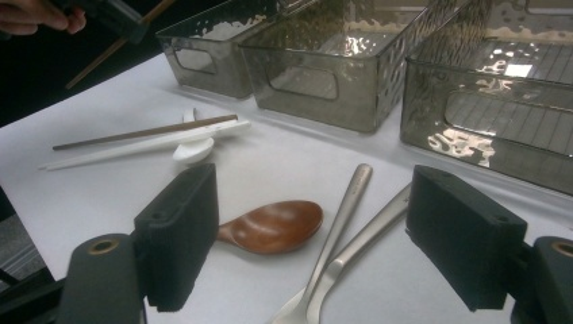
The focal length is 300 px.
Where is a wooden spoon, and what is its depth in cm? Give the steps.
Pixel: (270, 231)
Edges: (267, 205), (274, 253)
Size in the image = √((274 - 267)² + (253 - 205)²) = 49 px
Physical size ≈ 3.4 cm
Depth = focal length · physical size / size in the image = 300 · 3.4 / 49 = 20.8 cm
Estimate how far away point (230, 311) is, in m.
0.18
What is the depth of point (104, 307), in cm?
4.8
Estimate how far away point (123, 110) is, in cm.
41.6
